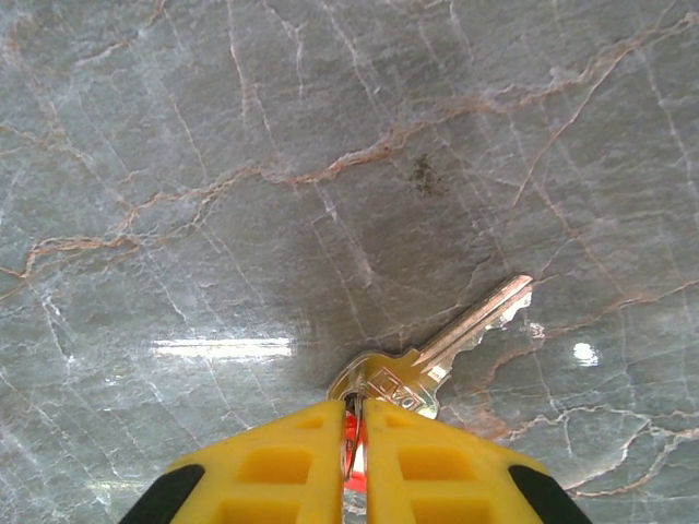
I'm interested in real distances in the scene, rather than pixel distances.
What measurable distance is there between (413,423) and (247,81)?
7.1 cm

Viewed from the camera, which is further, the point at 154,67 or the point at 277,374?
the point at 277,374

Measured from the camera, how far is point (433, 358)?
3.78 inches

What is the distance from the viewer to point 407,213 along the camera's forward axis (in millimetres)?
87

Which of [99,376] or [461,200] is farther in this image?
[99,376]

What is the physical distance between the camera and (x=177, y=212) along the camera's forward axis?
91 millimetres

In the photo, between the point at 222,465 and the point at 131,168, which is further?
the point at 131,168

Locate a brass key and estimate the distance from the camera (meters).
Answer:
(442, 346), 0.095 meters

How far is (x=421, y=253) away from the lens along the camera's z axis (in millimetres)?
89

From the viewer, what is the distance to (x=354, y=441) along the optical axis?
9.5cm

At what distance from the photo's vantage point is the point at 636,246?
0.085 meters

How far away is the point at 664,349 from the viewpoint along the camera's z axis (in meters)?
0.091

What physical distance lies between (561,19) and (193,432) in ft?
0.402

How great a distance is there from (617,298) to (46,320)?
0.131 meters

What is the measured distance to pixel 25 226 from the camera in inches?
3.77

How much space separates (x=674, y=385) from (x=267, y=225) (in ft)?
0.316

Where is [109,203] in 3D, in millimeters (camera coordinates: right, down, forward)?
(-53, -12, 92)

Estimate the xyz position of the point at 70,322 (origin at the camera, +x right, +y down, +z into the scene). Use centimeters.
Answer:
(-6.9, 1.6, 10.3)
